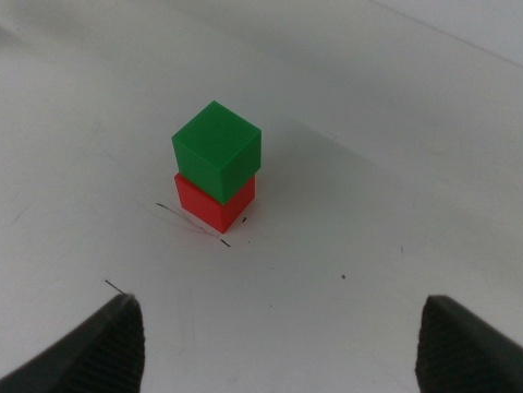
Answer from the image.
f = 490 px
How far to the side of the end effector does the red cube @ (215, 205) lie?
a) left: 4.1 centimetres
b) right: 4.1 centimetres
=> a) left: 4.1 centimetres
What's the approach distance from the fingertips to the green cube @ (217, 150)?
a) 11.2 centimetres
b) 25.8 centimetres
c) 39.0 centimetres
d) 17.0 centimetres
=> b) 25.8 centimetres
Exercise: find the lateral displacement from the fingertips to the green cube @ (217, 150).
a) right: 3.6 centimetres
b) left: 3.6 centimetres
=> b) left: 3.6 centimetres
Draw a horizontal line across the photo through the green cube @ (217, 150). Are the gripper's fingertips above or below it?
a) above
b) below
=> b) below
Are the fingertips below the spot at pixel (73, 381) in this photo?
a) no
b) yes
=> a) no
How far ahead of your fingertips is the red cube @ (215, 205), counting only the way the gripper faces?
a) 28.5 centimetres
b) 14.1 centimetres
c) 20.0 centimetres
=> a) 28.5 centimetres
